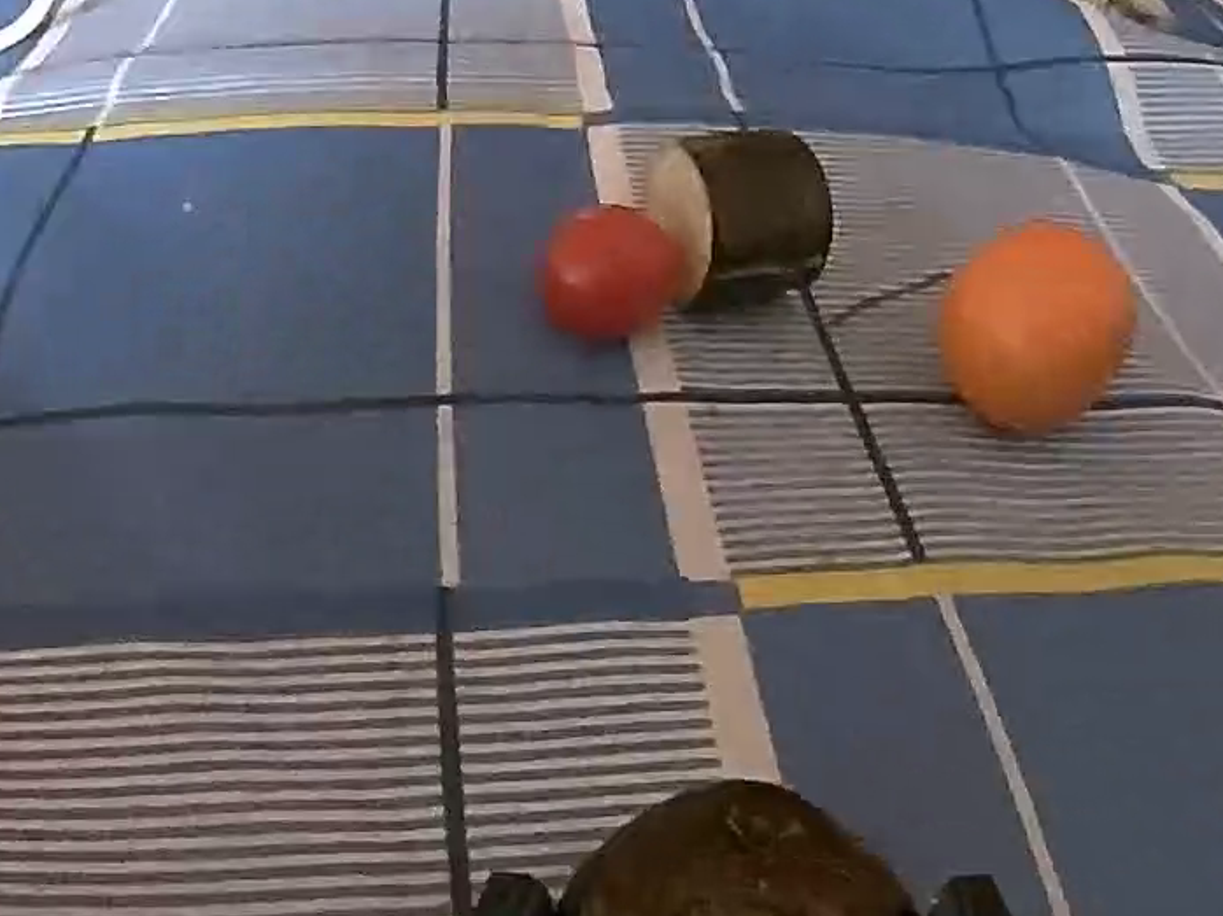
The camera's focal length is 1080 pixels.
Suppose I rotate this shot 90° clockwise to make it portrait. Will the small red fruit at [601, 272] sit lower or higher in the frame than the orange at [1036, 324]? higher
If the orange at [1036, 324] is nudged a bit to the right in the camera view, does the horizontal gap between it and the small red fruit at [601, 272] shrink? no
